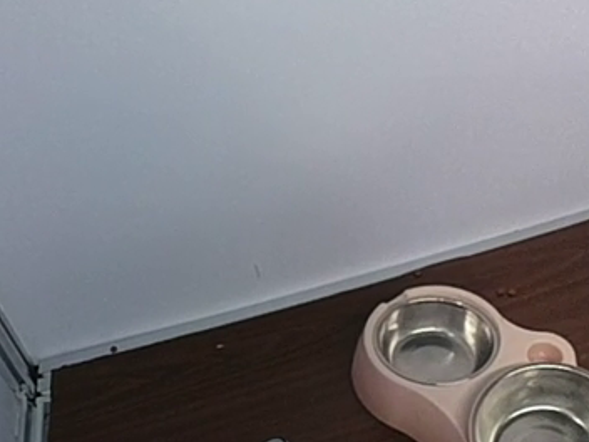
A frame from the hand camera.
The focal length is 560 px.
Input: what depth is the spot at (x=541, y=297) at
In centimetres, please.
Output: 60
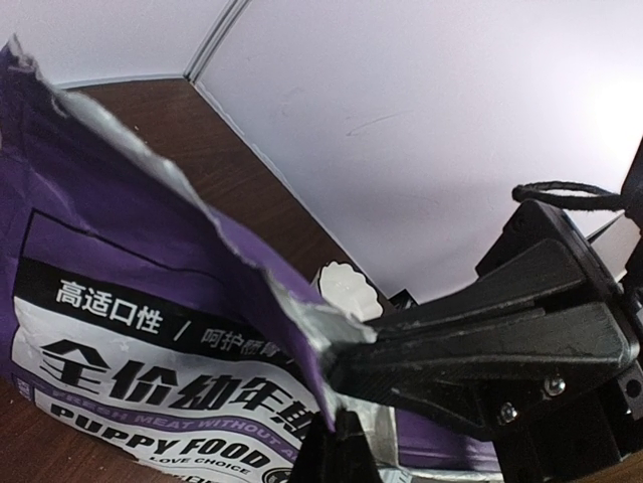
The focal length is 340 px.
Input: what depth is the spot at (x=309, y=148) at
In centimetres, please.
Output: 67
